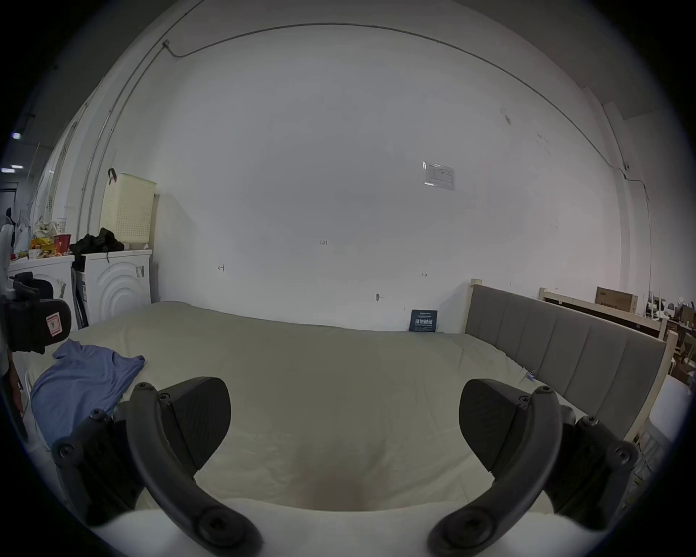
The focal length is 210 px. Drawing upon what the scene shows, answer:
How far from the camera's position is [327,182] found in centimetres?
110.0

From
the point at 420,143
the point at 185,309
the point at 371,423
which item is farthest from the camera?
the point at 420,143

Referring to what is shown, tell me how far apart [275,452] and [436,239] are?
123.3 cm

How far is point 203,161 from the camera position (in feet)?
3.44

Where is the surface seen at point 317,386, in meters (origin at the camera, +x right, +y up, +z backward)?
(-0.091, -0.320, -0.556)

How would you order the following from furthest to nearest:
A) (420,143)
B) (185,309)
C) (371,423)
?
(420,143), (185,309), (371,423)

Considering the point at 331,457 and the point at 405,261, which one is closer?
the point at 331,457

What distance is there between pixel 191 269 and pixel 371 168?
4.360ft

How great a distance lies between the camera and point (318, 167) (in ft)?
3.57

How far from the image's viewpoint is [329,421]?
41.8 cm

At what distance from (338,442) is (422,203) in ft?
3.96

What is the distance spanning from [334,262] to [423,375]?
29.44 inches

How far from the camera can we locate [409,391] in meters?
0.56

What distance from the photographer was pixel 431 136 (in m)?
1.08

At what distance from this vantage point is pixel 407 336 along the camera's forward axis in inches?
40.65

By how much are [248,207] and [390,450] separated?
4.263 feet

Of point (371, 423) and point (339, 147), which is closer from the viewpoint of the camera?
point (371, 423)

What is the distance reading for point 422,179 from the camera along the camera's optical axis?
1.11 meters

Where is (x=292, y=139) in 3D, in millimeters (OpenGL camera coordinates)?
(-347, 865, -1061)

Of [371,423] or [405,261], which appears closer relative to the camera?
[371,423]

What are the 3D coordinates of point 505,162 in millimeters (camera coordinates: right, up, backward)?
(1201, 885, -1099)

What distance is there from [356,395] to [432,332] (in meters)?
0.75

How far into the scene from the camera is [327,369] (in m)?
0.66
